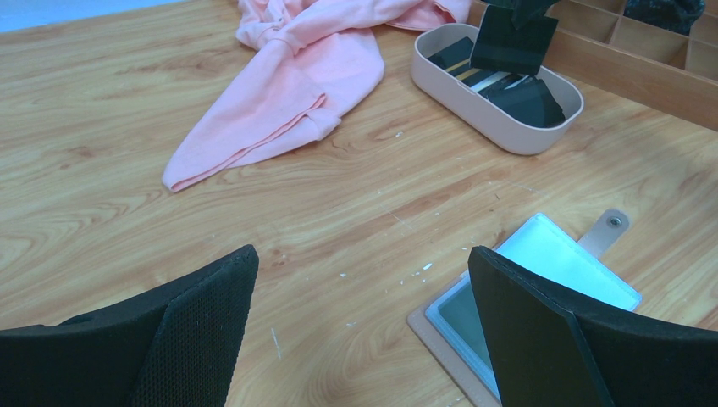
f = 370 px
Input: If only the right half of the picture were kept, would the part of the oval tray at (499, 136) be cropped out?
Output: no
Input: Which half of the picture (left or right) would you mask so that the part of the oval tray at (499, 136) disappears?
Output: right
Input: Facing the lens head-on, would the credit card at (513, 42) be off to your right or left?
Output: left
